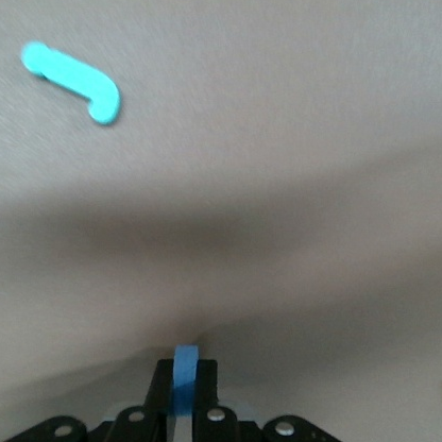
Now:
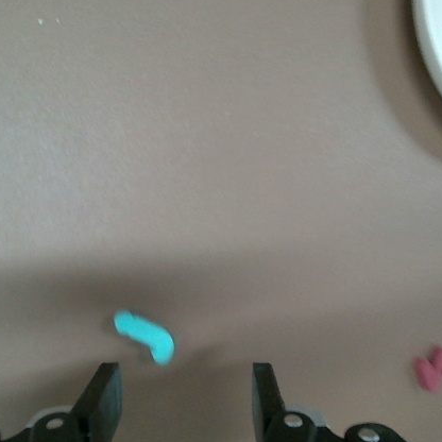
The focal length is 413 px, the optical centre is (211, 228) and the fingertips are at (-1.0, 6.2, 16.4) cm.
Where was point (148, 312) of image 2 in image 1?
[79, 51]
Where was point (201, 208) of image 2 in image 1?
out of view
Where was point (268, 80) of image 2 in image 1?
out of view
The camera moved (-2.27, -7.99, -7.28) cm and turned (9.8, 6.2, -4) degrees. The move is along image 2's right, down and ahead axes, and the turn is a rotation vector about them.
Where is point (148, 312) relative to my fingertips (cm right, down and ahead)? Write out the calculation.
In image 1: (79, 51)
Lens distortion: small
Without the rotation = (79, 51) rotated by (-9.8, -6.2, 4) degrees = (47, 115)
Disparity in y = 115 − 312 = -197 px
Pixels from centre = 115 − 228 = -113 px
Depth = (focal length × move down − pixels from centre × move ahead) / disparity = (413 × (-7.99) − (-113) × (-7.28)) / (-197) = (-3299.87 − 822.64) / (-197) = -4122.51 / (-197) = 20.9 cm
Right of the camera = (x − centre x) × depth / focal length = (148 − 211) × 20.9 / 413 = -3.2 cm
Down from the camera = (y − centre y) × depth / focal length = (312 − 228) × 20.9 / 413 = 4.3 cm
Offset = (right, down, depth) − fingertips = (-3.2, 4.3, 20.9) − (-1.0, 6.2, 16.4) = (-2.2, -1.9, 4.5) cm
If I closed now, would that point be between the fingertips? no
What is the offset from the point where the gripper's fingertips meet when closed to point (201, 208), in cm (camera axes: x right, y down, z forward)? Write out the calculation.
In image 1: out of view, so can't triangulate
Estimated depth ≈ 22.2 cm
Right of the camera = (x − centre x) × depth / focal length = (201 − 211) × 22.2 / 413 = -0.5 cm
Down from the camera = (y − centre y) × depth / focal length = (208 − 228) × 22.2 / 413 = -1.1 cm
Offset = (right, down, depth) − fingertips = (-0.5, -1.1, 22.2) − (-1.0, 6.2, 16.4) = (0.5, -7.3, 5.8) cm
If I closed now, would that point be between the fingertips? no
